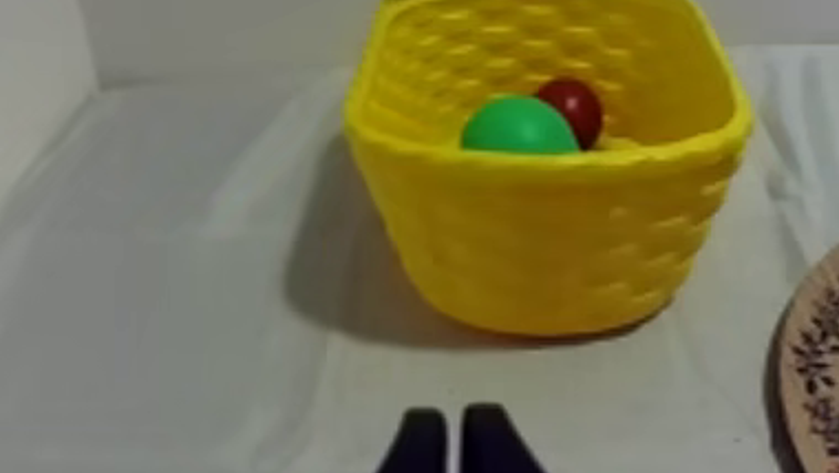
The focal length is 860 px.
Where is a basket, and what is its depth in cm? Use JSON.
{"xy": [553, 239], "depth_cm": 35.9}
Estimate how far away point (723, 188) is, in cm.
37.0
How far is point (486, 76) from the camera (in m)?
0.550
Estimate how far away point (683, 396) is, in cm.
36.6
